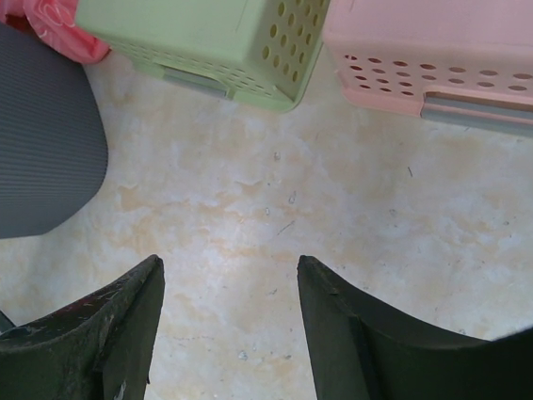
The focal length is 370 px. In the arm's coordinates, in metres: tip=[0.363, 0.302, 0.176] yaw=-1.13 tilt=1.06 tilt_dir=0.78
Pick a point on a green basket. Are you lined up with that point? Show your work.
Green basket: pixel (238, 41)
Spot straight below the gripper: (337, 254)
Offset right in the picture ≈ -0.037 m
Offset up in the picture ≈ 0.137 m
Picture right, in the arm's axes = (cos(yaw), sin(yaw)) = (cos(-1.13), sin(-1.13)) = (0.427, -0.904)
Picture up, in the arm's axes = (-sin(yaw), cos(yaw)) = (0.904, 0.427)
Move = offset right × picture right + offset up × picture up = -0.037 × (0.427, -0.904) + 0.137 × (0.904, 0.427) = (0.108, 0.092) m
Goal = tip + move = (0.363, 0.302) + (0.108, 0.092) = (0.471, 0.394) m
Length of the move = √(0.108² + 0.092²) = 0.142 m
Lined up (within 0.02 m)? 0.142 ≥ 0.02, so no
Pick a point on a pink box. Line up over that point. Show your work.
Pink box: pixel (406, 43)
Spot straight below the gripper: (337, 254)
Offset right in the picture ≈ 0.062 m
Offset up in the picture ≈ 0.110 m
Picture right, in the arm's axes = (cos(yaw), sin(yaw)) = (cos(-1.13), sin(-1.13)) = (0.427, -0.904)
Picture up, in the arm's axes = (-sin(yaw), cos(yaw)) = (0.904, 0.427)
Move = offset right × picture right + offset up × picture up = 0.062 × (0.427, -0.904) + 0.110 × (0.904, 0.427) = (0.126, -0.009) m
Goal = tip + move = (0.363, 0.302) + (0.126, -0.009) = (0.489, 0.293) m
Length of the move = √(0.126² + (-0.009)²) = 0.126 m
Lined up to begin with (within 0.02 m)? 0.126 ≥ 0.02, so no
